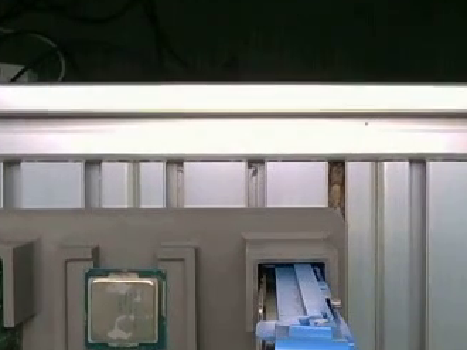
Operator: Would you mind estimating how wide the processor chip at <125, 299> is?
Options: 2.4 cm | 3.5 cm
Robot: 3.5 cm
